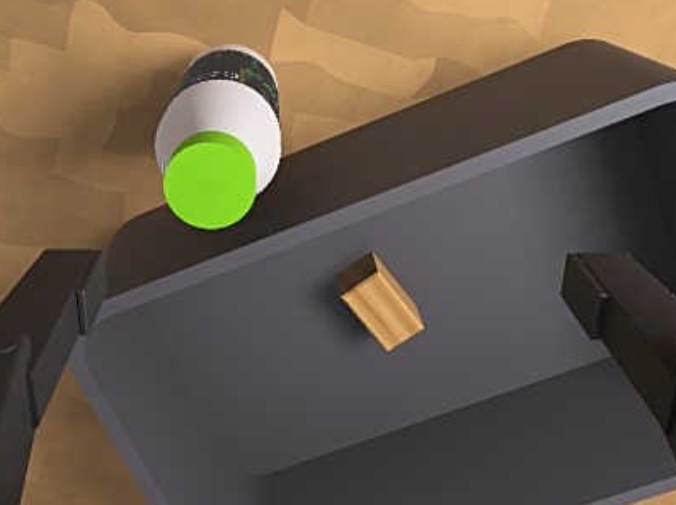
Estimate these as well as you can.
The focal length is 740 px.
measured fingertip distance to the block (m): 0.238
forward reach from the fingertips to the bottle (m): 0.106
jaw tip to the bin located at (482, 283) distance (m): 0.277
